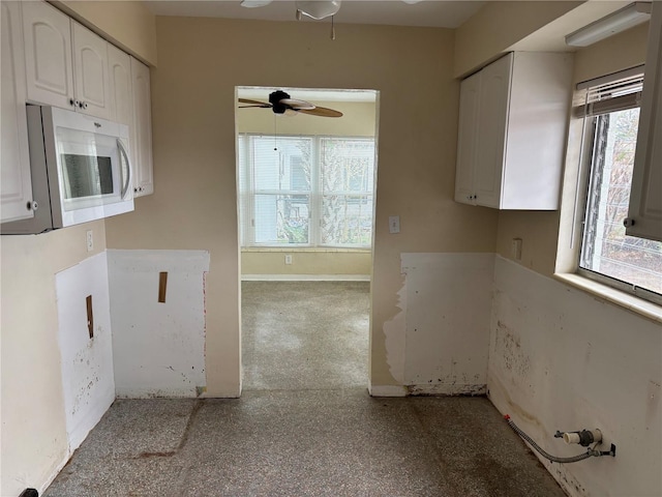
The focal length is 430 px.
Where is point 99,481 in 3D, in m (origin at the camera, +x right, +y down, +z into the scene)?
(-1.14, 1.16, 2.12)

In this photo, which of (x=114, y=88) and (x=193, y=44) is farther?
(x=193, y=44)

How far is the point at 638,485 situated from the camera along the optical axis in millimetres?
1642

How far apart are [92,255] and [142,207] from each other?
0.41 metres

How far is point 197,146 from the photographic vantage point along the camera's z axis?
2668 millimetres

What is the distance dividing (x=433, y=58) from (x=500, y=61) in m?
0.57

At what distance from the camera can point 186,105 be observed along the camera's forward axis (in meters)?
2.62

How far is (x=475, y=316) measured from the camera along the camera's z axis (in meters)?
2.97

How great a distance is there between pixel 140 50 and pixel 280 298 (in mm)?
3405

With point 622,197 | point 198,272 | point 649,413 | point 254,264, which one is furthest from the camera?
point 254,264

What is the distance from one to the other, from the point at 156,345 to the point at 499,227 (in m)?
2.42

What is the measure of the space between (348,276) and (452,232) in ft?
11.0

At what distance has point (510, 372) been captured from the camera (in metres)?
2.70

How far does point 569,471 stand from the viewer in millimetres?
2078

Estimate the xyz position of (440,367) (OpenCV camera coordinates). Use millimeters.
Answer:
(770, 836, 3014)

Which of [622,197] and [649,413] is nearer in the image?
[649,413]

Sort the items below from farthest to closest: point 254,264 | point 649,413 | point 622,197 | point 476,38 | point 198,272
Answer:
point 254,264
point 198,272
point 476,38
point 622,197
point 649,413

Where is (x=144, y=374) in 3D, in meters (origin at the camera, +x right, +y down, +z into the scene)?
(-1.26, 0.85, 2.87)

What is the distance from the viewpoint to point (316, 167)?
5.93 metres

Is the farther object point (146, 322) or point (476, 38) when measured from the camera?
point (146, 322)

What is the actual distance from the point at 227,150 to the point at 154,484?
1880 millimetres

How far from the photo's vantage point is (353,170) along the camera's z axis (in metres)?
5.98

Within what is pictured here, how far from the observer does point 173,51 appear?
2.56 meters
